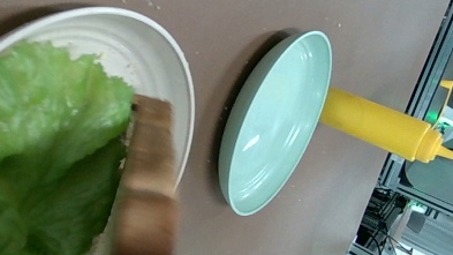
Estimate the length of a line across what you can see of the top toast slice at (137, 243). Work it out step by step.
Physical size ≈ 1.8 cm
Edges: (111, 239), (173, 249)
Size in pixels = √((173 - 111)² + (249 - 239)²) = 63 px
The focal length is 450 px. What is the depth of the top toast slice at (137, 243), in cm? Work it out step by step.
Distance from the camera = focal length × physical size / size in pixels = 450 × 1.8 / 63 = 12.9 cm
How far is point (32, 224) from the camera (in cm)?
20.7
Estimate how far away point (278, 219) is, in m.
0.69
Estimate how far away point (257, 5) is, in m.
0.38
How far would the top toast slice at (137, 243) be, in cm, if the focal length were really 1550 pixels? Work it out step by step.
Distance from the camera = focal length × physical size / size in pixels = 1550 × 1.8 / 63 = 44.3 cm
